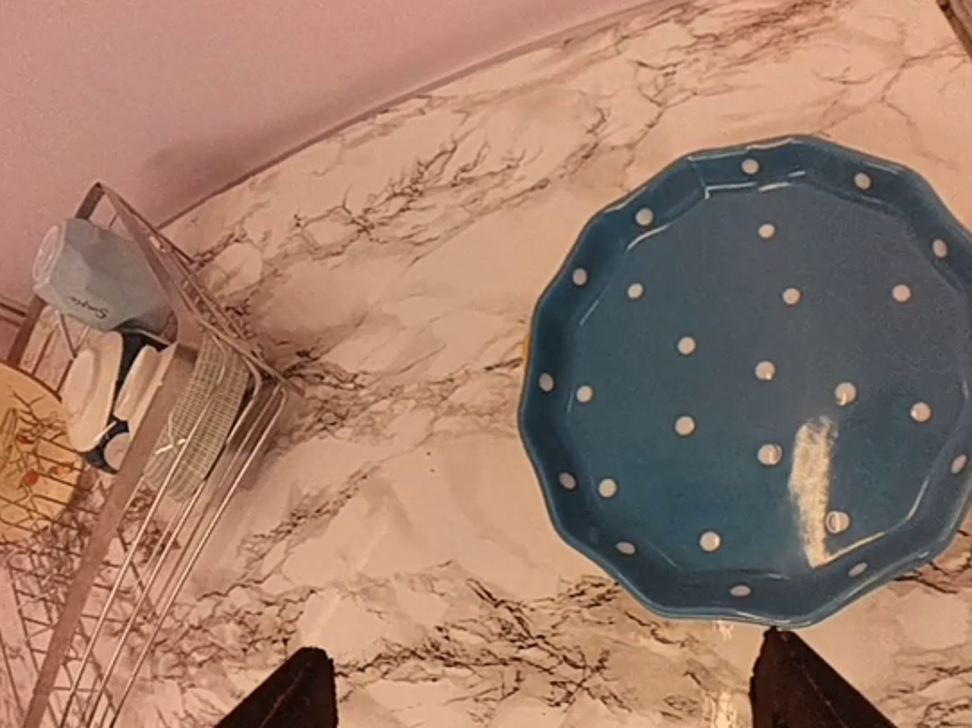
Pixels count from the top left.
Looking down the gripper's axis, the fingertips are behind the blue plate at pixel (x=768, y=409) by 13 centimeters.
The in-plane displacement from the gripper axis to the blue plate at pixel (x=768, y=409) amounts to 9 centimeters right and 2 centimeters down.
